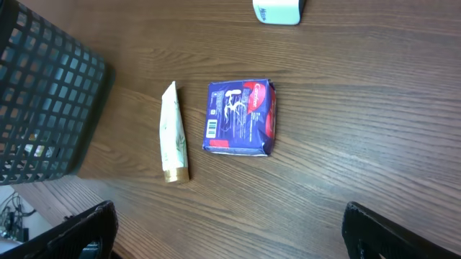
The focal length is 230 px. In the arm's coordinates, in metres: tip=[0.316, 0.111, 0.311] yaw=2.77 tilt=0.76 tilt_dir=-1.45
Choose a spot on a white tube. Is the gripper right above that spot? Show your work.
White tube: pixel (173, 148)
Spot straight below the gripper: (309, 190)
Error right in the picture ≈ -0.246 m
Error up in the picture ≈ 0.076 m
Picture right, in the arm's axes = (cos(yaw), sin(yaw)) = (cos(2.77), sin(2.77)) = (-0.932, 0.363)
Picture up, in the arm's axes = (-sin(yaw), cos(yaw)) = (-0.363, -0.932)
Move = error right × picture right + error up × picture up = -0.246 × (-0.932, 0.363) + 0.076 × (-0.363, -0.932) = (0.202, -0.160) m
Target = tip + move = (0.316, 0.111) + (0.202, -0.160) = (0.518, -0.049) m
Distance to move = √(0.202² + (-0.160)²) = 0.258 m
Lined up (within 0.02 m)? 0.258 ≥ 0.02, so no
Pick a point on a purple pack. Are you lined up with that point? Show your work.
Purple pack: pixel (239, 133)
Spot straight below the gripper: (309, 190)
Error right in the picture ≈ -0.100 m
Error up in the picture ≈ 0.092 m
Picture right, in the arm's axes = (cos(yaw), sin(yaw)) = (cos(2.77), sin(2.77)) = (-0.932, 0.363)
Picture up, in the arm's axes = (-sin(yaw), cos(yaw)) = (-0.363, -0.932)
Move = error right × picture right + error up × picture up = -0.100 × (-0.932, 0.363) + 0.092 × (-0.363, -0.932) = (0.060, -0.122) m
Target = tip + move = (0.316, 0.111) + (0.060, -0.122) = (0.376, -0.011) m
Distance to move = √(0.060² + (-0.122)²) = 0.136 m
Lined up (within 0.02 m)? 0.136 ≥ 0.02, so no
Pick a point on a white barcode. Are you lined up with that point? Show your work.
White barcode: pixel (212, 124)
Spot straight below the gripper: (309, 190)
Error right in the picture ≈ -0.154 m
Error up in the picture ≈ 0.113 m
Picture right, in the arm's axes = (cos(yaw), sin(yaw)) = (cos(2.77), sin(2.77)) = (-0.932, 0.363)
Picture up, in the arm's axes = (-sin(yaw), cos(yaw)) = (-0.363, -0.932)
Move = error right × picture right + error up × picture up = -0.154 × (-0.932, 0.363) + 0.113 × (-0.363, -0.932) = (0.103, -0.161) m
Target = tip + move = (0.316, 0.111) + (0.103, -0.161) = (0.419, -0.050) m
Distance to move = √(0.103² + (-0.161)²) = 0.191 m
Lined up (within 0.02 m)? 0.191 ≥ 0.02, so no
